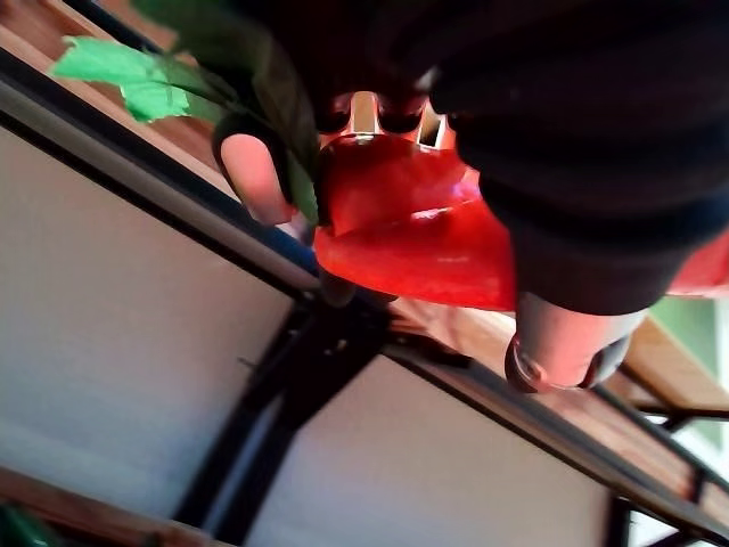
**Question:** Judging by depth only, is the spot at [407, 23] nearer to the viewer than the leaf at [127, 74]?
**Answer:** Yes

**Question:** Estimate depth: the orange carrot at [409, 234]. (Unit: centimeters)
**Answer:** Roughly 10.7 cm

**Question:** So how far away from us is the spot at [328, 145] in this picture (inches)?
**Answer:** Roughly 4.9 in

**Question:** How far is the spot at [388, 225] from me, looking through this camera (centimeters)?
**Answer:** Roughly 11.3 cm

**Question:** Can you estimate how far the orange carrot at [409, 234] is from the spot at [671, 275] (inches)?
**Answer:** Roughly 2.5 in

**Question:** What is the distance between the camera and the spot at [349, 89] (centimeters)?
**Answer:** Roughly 8.0 cm

